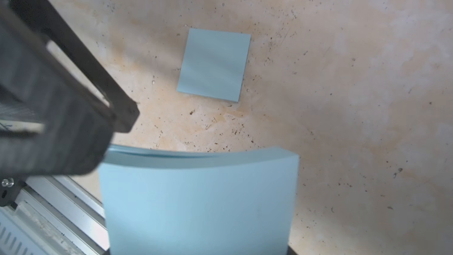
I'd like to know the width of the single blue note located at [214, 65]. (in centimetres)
7.6 centimetres.

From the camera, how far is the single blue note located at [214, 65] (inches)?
9.5 inches.

